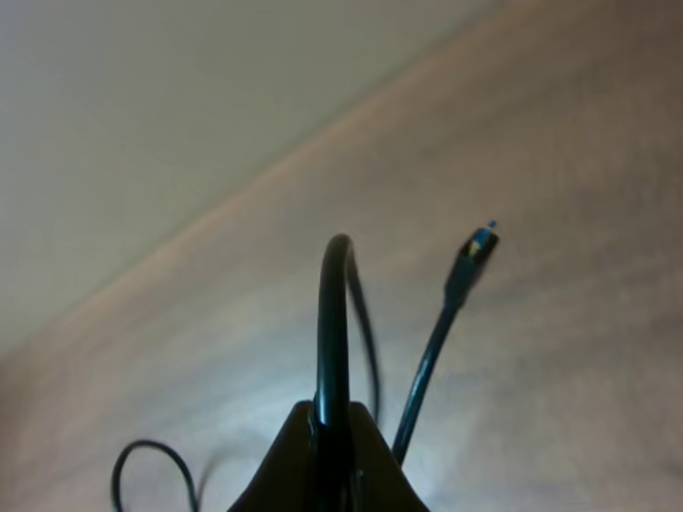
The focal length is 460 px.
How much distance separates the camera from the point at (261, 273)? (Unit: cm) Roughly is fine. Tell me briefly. The depth of the point at (261, 273) is 43 cm.
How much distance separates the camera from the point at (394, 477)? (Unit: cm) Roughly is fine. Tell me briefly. The depth of the point at (394, 477) is 6 cm.
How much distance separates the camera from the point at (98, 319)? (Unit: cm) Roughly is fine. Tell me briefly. The depth of the point at (98, 319) is 61 cm.
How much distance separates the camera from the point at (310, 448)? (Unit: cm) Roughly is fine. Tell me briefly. The depth of the point at (310, 448) is 7 cm.
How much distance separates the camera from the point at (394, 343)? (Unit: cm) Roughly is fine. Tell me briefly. The depth of the point at (394, 343) is 31 cm.
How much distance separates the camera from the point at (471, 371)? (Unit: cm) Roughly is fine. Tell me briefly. The depth of the point at (471, 371) is 27 cm.
